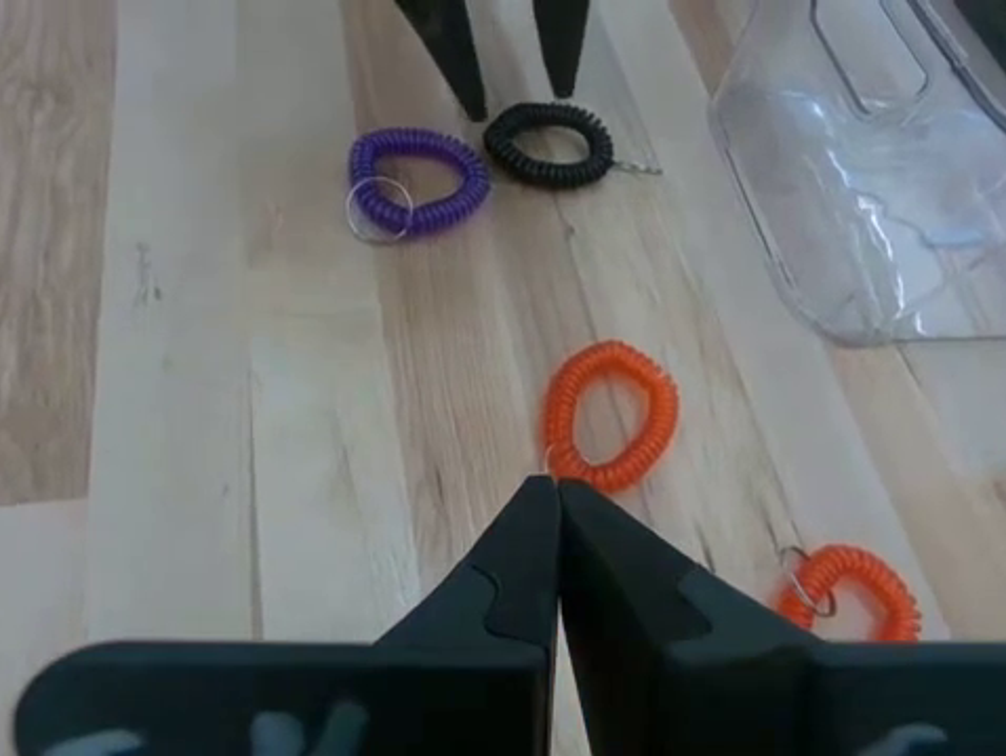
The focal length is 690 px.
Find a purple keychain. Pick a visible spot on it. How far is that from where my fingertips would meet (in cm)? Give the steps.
Where the fingertips would meet: pixel (558, 501), depth: about 10.9 cm
Purple keychain: pixel (411, 222), depth: about 24.8 cm
Forward = object depth - fingertip depth = 24.8 - 10.9 = 13.9 cm
Right of the fingertips: about -4.0 cm
Down from the fingertips: about -7.7 cm
Distance = sqrt(forward^2 + right^2 + down^2) = sqrt(13.9^2 + (-4.0)^2 + (-7.7)^2) = 16.4 cm
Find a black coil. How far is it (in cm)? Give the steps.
Position in the image: (527, 116)
Edges: (485, 146), (613, 146)
Size in pixels = 613 - 485 = 128 px
Physical size: about 5.5 cm
Depth = focal length * physical size / size in pixels = 690 * 5.5 / 128 = 29.6 cm
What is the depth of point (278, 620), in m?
0.180
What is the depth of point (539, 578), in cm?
7.1
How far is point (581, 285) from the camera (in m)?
0.258
